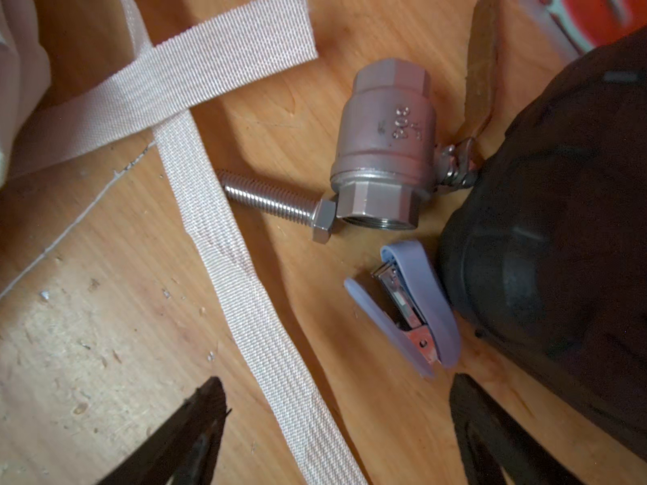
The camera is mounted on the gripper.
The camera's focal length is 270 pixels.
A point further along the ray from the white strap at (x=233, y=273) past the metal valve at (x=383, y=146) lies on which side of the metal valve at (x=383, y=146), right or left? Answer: right
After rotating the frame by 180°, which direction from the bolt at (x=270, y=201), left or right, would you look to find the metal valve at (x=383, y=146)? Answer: left
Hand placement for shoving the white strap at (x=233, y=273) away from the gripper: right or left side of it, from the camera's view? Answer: right
